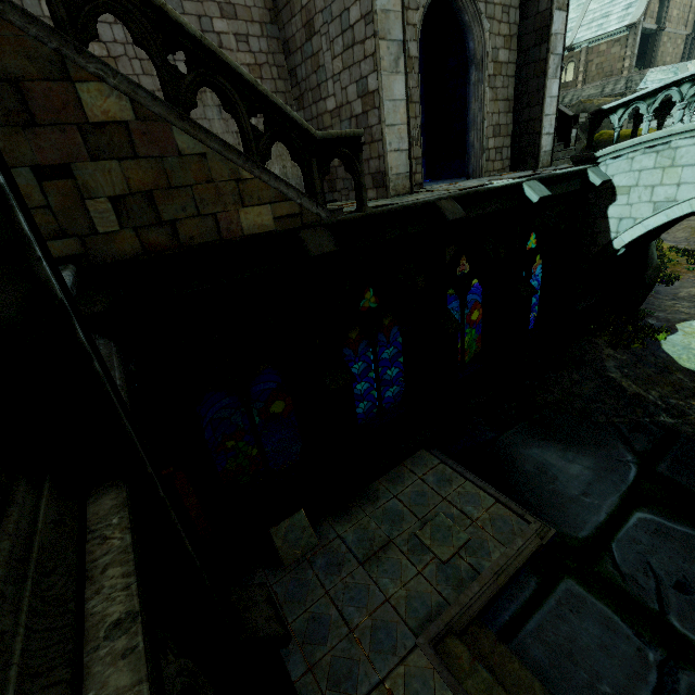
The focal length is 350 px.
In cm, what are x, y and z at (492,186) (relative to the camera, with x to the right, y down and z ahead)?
(334, -372, 801)

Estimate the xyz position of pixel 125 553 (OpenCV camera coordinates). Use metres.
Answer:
(-1.02, 0.94, 1.59)

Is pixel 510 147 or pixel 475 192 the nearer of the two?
pixel 475 192

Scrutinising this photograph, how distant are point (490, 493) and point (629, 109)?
1107 cm

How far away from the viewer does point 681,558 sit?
6438 millimetres

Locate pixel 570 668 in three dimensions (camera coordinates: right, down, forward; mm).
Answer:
(3394, 4881, 5285)

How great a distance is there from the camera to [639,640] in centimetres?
548

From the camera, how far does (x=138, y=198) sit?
439cm

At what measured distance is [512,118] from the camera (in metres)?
11.8

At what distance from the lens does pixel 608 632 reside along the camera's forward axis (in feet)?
18.4

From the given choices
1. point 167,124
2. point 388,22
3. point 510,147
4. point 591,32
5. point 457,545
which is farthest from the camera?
point 591,32

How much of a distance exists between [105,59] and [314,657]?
12.9 metres

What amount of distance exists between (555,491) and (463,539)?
2.78m

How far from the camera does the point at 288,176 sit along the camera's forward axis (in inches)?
426

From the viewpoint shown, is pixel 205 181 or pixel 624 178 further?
pixel 624 178

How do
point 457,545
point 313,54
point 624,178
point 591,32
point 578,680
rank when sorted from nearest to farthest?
1. point 578,680
2. point 457,545
3. point 313,54
4. point 624,178
5. point 591,32

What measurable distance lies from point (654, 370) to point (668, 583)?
7158mm

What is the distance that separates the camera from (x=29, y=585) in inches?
52.3

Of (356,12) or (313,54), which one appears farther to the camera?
(313,54)

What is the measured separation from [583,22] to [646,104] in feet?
142

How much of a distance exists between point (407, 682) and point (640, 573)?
4.64m

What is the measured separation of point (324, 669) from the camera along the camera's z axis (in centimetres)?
543

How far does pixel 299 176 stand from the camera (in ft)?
36.1
